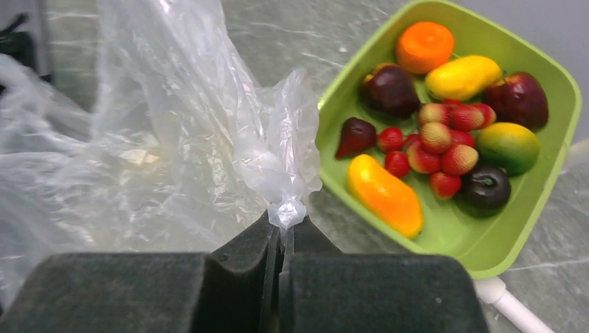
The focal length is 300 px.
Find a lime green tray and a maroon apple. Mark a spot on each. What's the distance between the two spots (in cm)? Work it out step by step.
Lime green tray: at (483, 241), depth ≈ 37.0 cm
Maroon apple: at (514, 96), depth ≈ 41.2 cm
Gap in the image plane ≈ 20.1 cm
Depth gap = 41.2 - 37.0 = 4.2 cm
Total distance = √(gap in the image plane² + depth gap²) = √(20.1² + 4.2²) = 20.5 cm
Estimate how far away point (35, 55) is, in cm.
44.4
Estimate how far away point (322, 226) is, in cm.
39.3
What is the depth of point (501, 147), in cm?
38.4
